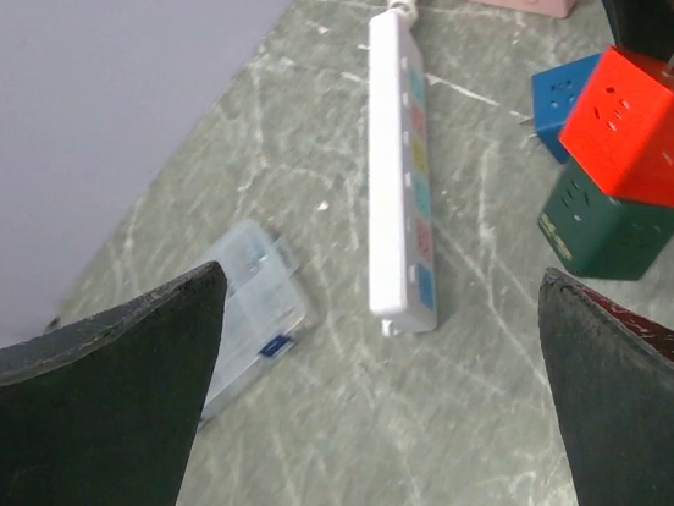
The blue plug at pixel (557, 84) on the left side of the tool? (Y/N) N
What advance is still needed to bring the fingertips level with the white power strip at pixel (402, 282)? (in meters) 0.130 m
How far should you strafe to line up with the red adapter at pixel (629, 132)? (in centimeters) right: 11.5 cm
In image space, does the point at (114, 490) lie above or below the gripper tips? below
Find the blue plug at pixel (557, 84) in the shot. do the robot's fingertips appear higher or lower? lower
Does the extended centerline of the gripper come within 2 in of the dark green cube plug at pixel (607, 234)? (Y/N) N
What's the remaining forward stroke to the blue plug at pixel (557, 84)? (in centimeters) 26.9 cm
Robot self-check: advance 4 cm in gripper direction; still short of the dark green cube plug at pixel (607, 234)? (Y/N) Y
